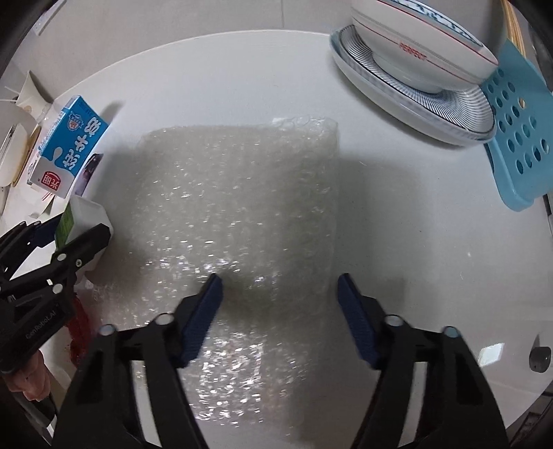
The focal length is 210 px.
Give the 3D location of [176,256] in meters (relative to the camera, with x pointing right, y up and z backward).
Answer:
(-0.071, -0.021, -0.131)

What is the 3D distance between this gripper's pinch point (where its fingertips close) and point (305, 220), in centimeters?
4.2

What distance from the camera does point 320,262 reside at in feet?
0.415

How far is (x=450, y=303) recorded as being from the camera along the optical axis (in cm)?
11.3

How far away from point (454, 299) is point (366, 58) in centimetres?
22.2

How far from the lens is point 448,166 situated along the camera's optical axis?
141 millimetres

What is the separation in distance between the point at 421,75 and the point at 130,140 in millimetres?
273

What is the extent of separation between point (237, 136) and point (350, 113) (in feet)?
0.316

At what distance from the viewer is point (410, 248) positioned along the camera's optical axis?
12.6 centimetres

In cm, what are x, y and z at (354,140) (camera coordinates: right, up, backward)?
(5.6, 6.6, -14.8)

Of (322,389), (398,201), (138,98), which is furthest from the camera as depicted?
(138,98)

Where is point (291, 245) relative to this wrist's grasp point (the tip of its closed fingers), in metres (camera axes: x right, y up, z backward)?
(0.005, 0.024, -0.001)

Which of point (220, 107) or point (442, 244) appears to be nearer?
point (442, 244)

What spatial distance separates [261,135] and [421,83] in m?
0.153

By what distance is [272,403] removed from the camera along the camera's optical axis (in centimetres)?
10.3

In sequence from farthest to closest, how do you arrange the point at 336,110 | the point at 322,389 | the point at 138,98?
1. the point at 138,98
2. the point at 336,110
3. the point at 322,389

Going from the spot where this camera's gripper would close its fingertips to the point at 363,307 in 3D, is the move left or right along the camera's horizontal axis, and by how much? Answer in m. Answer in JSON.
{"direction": "right", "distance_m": 0.034}

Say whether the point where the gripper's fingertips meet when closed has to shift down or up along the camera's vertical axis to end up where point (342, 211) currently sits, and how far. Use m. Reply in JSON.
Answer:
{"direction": "up", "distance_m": 0.046}

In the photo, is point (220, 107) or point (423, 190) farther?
point (220, 107)

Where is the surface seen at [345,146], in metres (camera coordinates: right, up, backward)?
(0.047, 0.058, -0.147)

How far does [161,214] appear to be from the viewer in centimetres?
13.9

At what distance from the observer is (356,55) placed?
13.9 cm

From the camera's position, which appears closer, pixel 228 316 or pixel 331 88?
pixel 228 316

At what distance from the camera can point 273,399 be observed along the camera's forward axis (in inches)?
4.10

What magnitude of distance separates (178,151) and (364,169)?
146 millimetres

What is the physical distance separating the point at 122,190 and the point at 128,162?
0.030 m

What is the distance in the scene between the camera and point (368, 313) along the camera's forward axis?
3.11 inches
